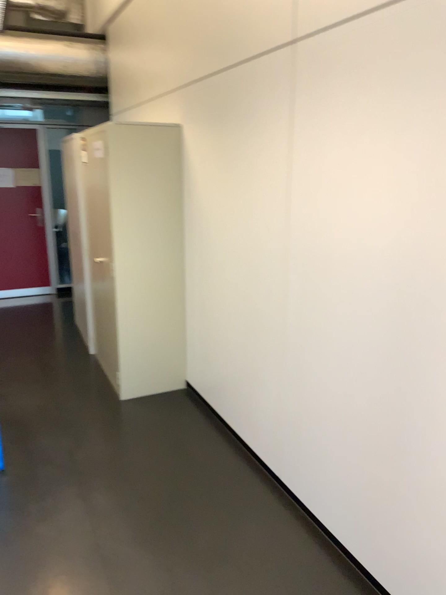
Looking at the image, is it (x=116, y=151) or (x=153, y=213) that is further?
(x=153, y=213)

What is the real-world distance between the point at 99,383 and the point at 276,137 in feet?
7.89

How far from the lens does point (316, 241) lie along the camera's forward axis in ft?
6.63

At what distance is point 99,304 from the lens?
3.67m

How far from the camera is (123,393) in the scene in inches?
140

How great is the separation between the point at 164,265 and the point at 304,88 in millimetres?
1827

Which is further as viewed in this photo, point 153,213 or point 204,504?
point 153,213

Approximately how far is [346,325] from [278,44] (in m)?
1.22

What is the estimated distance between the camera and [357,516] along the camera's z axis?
6.47ft

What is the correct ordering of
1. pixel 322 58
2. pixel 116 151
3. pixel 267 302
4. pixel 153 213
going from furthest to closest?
1. pixel 153 213
2. pixel 116 151
3. pixel 267 302
4. pixel 322 58

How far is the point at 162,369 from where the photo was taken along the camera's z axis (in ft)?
12.2

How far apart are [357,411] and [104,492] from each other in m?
1.39

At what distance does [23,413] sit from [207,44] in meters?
2.57

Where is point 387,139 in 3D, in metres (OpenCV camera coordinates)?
(0.54, -0.49, 1.60)

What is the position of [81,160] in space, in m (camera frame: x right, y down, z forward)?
(-1.04, -0.96, 3.66)

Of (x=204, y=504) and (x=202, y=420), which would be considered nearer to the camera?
(x=204, y=504)

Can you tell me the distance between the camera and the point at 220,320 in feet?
9.68

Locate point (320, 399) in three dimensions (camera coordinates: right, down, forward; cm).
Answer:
(42, 46, 211)

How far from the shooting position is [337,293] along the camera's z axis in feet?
6.36

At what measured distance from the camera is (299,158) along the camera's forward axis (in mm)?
2049

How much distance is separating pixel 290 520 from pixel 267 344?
0.83 meters

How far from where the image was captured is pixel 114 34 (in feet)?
14.8

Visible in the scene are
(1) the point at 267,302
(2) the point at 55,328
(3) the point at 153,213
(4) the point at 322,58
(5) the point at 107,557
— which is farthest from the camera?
(2) the point at 55,328
